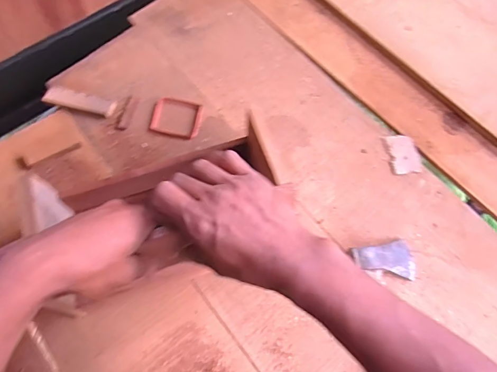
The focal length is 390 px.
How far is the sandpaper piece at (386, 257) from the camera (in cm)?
55.1
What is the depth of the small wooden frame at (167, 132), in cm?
63.8
